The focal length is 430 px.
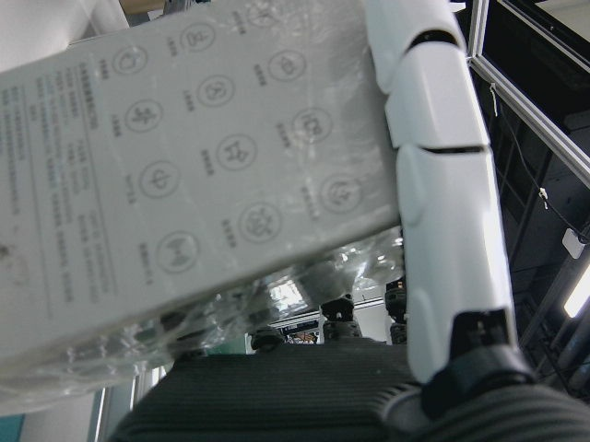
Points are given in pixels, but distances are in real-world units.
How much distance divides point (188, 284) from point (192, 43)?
7.6 cm

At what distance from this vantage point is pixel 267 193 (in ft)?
0.372

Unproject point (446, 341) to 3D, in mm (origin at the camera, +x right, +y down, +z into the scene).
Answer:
(31, 24, 87)

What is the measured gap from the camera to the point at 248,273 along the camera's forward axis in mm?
108

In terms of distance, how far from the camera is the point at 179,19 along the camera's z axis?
13.9cm

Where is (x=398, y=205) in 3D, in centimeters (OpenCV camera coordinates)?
(2.6, -0.5, 10.7)

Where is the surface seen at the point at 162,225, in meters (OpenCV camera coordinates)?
(-0.036, 0.000, 0.115)

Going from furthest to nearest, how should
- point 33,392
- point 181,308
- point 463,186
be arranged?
point 33,392, point 181,308, point 463,186

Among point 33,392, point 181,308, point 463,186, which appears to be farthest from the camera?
point 33,392

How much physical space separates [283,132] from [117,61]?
0.063 metres

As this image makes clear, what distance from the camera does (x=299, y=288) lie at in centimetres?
13.9

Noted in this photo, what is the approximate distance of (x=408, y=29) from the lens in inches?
4.14

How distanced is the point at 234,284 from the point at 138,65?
78mm

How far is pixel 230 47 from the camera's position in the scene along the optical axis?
131 mm

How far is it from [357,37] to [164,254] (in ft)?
0.272

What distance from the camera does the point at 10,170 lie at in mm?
130

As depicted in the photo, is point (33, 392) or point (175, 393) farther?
point (33, 392)

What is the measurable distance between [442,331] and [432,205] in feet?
0.087

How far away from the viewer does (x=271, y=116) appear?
4.75 inches

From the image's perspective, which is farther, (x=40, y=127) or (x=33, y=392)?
(x=33, y=392)

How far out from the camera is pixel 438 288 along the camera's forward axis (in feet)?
0.295
